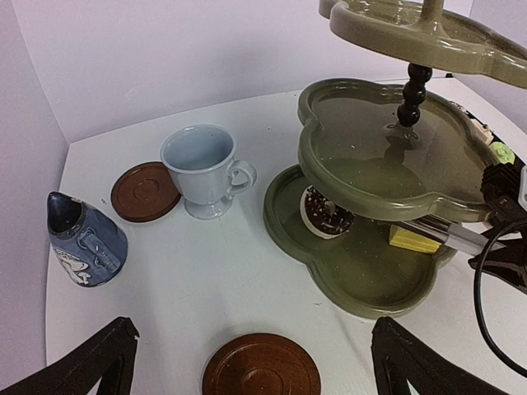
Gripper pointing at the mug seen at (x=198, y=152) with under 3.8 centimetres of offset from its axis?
no
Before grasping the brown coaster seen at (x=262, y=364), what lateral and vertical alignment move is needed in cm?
Just 0.7 centimetres to the right and 15.8 centimetres down.
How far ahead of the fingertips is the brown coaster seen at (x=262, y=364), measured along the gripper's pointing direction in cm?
Roughly 7.8 centimetres.
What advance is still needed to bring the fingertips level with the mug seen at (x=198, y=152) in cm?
Roughly 27.4 centimetres.
